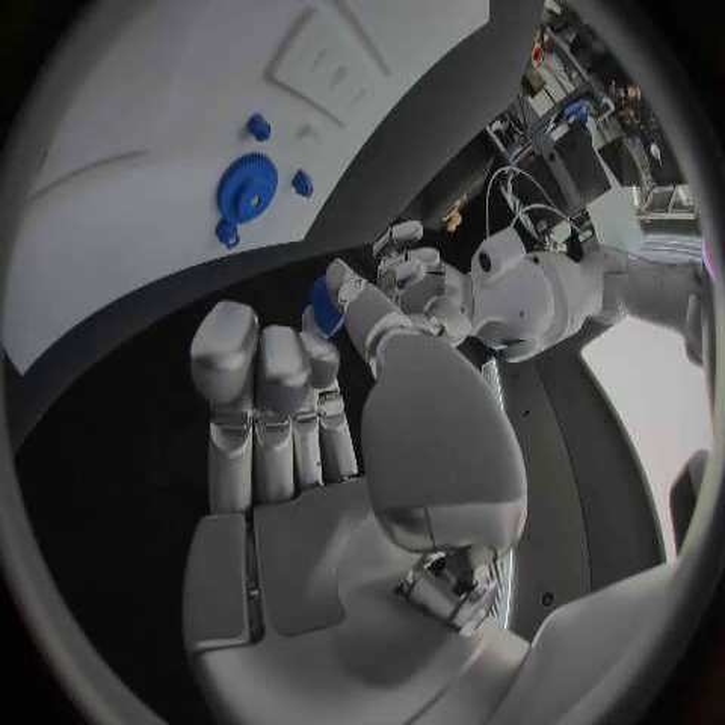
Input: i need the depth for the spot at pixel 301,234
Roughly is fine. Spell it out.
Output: twenty-nine centimetres
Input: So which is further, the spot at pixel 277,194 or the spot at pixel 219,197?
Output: the spot at pixel 277,194
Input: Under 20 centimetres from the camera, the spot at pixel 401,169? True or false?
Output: false
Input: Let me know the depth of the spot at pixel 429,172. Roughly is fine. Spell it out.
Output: forty-three centimetres
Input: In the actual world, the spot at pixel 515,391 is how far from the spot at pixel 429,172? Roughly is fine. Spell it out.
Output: two hundred twenty-nine centimetres
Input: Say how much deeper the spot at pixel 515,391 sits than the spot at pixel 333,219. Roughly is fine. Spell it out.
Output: one hundred fifty-three centimetres
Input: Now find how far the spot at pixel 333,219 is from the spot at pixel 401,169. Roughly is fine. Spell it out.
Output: seventeen centimetres
